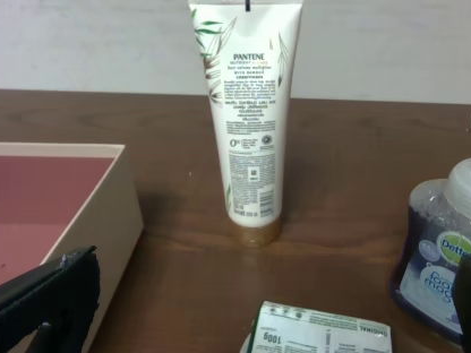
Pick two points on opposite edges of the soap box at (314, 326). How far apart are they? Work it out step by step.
Real size ≈ 8.6 cm
Endpoints: (254, 326), (388, 326)
Size in the image = 388 - 254 = 134 px
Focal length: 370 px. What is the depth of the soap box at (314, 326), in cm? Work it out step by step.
Distance = focal length * real size / size in the image = 370 * 8.6 / 134 = 23.7 cm
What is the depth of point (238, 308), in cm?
27.5
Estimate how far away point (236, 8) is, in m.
0.241
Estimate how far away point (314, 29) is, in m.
0.548
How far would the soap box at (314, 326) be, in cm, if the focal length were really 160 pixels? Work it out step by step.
Distance = focal length * real size / size in the image = 160 * 8.6 / 134 = 10.3 cm
